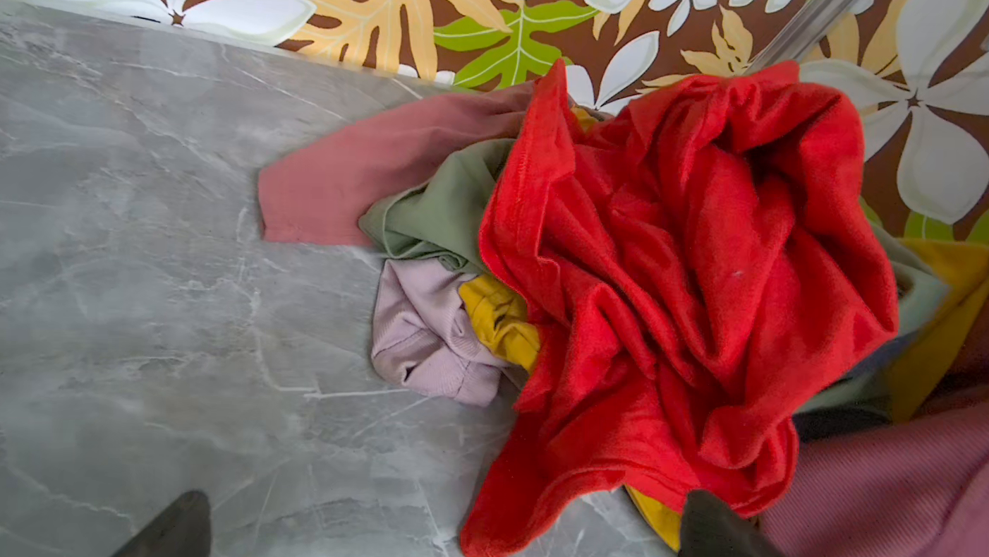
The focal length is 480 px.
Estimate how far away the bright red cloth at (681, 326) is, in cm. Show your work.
Actual span ≈ 19.9 cm
Endpoints: (678, 510), (686, 78)
Span in pixels = √((686 - 678)² + (510 - 78)²) = 432 px
Depth = focal length · actual span / span in pixels = 480 · 19.9 / 432 = 22.1 cm
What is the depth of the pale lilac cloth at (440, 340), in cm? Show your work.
Actual span ≈ 7.6 cm
Endpoints: (428, 395), (456, 272)
Span in pixels = √((456 - 428)² + (395 - 272)²) = 126 px
Depth = focal length · actual span / span in pixels = 480 · 7.6 / 126 = 29.0 cm
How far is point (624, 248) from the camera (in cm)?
24.0
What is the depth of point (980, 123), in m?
0.496
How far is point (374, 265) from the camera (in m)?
0.326
